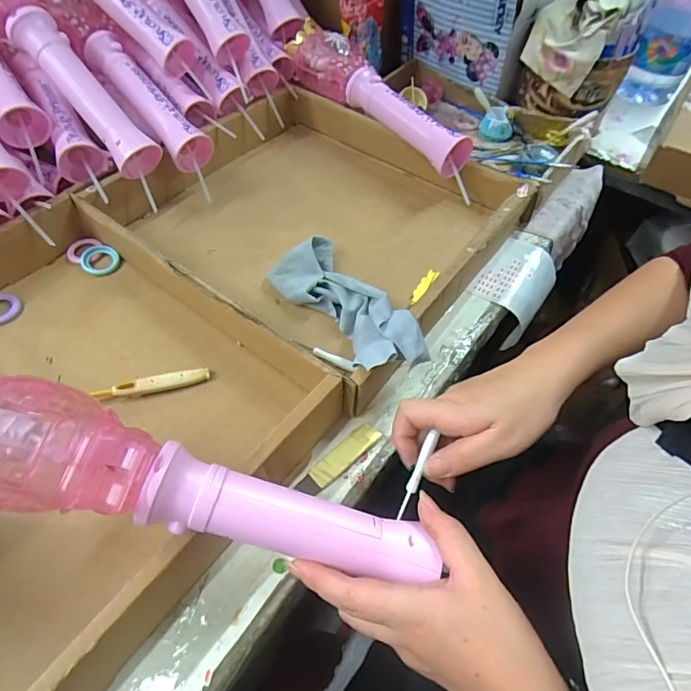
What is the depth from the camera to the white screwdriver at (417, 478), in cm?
31.4
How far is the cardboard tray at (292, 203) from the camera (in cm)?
51.8
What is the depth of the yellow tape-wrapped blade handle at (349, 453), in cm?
37.0
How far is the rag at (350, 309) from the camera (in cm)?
42.2
